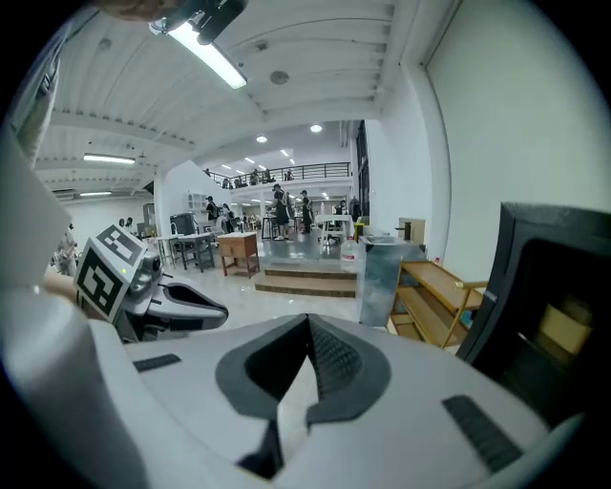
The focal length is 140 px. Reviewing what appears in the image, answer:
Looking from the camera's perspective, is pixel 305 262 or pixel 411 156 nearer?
pixel 411 156

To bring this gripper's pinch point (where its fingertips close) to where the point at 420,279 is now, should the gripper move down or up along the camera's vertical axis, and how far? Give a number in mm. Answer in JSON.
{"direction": "down", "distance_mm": 161}

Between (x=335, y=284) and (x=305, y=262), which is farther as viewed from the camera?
(x=305, y=262)

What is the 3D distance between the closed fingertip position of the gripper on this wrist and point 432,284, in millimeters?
913

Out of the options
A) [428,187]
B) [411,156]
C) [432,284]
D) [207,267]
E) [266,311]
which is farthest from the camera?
[207,267]

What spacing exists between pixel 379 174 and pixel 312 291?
93.02 inches

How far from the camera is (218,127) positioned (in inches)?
84.30

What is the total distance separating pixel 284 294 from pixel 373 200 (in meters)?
2.62

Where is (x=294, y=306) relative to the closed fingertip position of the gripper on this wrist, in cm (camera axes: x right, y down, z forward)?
(-16.7, 71.0, 158.9)

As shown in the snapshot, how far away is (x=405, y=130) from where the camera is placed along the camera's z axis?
3.794 feet

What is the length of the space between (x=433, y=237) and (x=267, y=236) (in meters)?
4.89

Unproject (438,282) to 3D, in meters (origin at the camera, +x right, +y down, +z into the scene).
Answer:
(0.769, 0.225, 0.670)

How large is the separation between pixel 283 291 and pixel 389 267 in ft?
4.77

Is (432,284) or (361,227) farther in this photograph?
(361,227)

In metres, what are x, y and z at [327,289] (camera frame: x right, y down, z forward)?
(0.259, 0.614, 1.883)

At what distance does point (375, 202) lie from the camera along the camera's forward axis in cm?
276.8

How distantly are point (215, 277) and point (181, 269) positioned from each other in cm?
131.7

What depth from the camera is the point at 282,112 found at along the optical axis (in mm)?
1989

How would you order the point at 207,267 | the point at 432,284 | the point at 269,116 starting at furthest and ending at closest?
the point at 207,267
the point at 269,116
the point at 432,284

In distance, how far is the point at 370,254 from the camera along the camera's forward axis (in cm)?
112.5

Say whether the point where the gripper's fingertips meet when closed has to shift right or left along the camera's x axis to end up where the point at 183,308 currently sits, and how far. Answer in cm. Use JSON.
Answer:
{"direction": "left", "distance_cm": 14.4}

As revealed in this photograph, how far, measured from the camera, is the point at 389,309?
1176mm

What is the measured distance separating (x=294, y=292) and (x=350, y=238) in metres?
1.16

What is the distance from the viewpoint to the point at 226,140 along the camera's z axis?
2.37m

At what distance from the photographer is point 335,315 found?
148.6cm

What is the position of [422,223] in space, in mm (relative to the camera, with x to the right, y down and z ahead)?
(1018, -190, 1093)

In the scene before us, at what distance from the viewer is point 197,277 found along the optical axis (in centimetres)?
246.7
